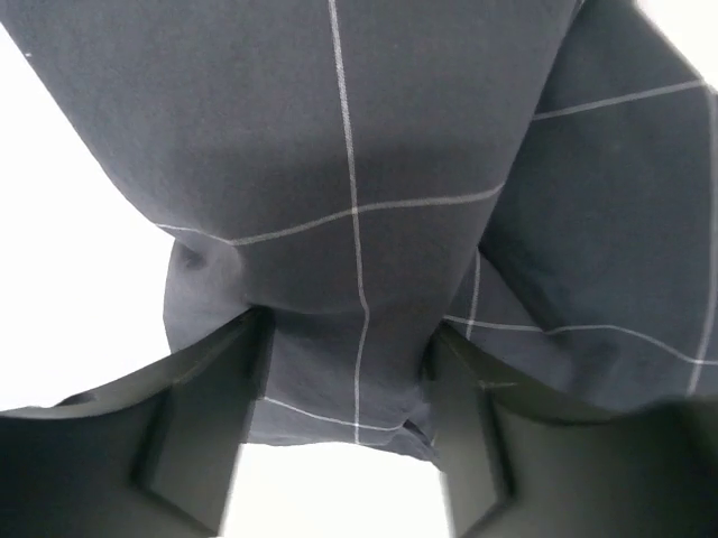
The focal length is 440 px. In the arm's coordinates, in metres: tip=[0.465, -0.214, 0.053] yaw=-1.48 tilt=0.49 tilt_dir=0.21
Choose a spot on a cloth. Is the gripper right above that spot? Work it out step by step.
Cloth: at (373, 170)
Spot straight below the gripper: (340, 322)
Error right in the picture ≈ 0.011 m
Error up in the picture ≈ 0.056 m
Picture right, in the arm's axes = (cos(yaw), sin(yaw)) = (cos(-1.48), sin(-1.48)) = (0.091, -0.996)
Picture up, in the arm's axes = (-sin(yaw), cos(yaw)) = (0.996, 0.091)
Move = error right × picture right + error up × picture up = 0.011 × (0.091, -0.996) + 0.056 × (0.996, 0.091) = (0.057, -0.006) m
Goal = tip + move = (0.465, -0.214) + (0.057, -0.006) = (0.522, -0.220) m
Distance to move = √(0.057² + (-0.006)²) = 0.057 m
Lined up (within 0.02 m)? 0.057 ≥ 0.02, so no
